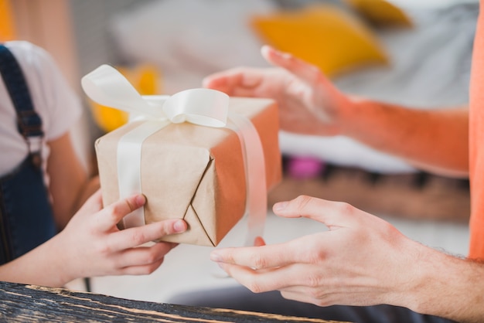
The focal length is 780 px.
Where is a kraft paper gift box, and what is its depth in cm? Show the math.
Position in the image: (197, 170)
Endpoints: (103, 190), (279, 153)
Span in pixels = sqrt((279 - 103)**2 + (190 - 153)**2) = 180 px
Actual span ~ 16.7 cm
Depth = focal length * actual span / span in pixels = 780 * 16.7 / 180 = 72.4 cm
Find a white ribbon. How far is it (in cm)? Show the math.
Position in the image: (177, 113)
Endpoints: (81, 80), (265, 185)
Span in pixels = sqrt((265 - 81)**2 + (185 - 80)**2) = 212 px
Actual span ~ 20.4 cm
Depth = focal length * actual span / span in pixels = 780 * 20.4 / 212 = 75.1 cm
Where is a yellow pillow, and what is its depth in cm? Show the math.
Position in the image: (322, 37)
Endpoints: (251, 22), (384, 52)
Span in pixels = sqrt((384 - 251)**2 + (52 - 22)**2) = 136 px
Actual span ~ 34.4 cm
Depth = focal length * actual span / span in pixels = 780 * 34.4 / 136 = 197.3 cm
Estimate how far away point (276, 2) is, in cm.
220.1
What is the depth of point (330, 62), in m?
1.91
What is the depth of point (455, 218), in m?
1.74
